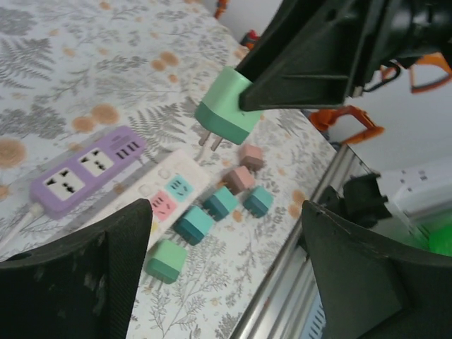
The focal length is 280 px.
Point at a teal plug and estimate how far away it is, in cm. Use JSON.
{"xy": [219, 113], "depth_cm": 19.6}
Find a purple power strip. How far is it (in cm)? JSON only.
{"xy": [68, 183], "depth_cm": 33.8}
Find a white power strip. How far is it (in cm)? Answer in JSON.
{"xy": [178, 180], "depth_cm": 42.1}
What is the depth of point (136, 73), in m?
0.520
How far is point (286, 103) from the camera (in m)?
0.205
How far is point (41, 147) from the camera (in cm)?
37.0
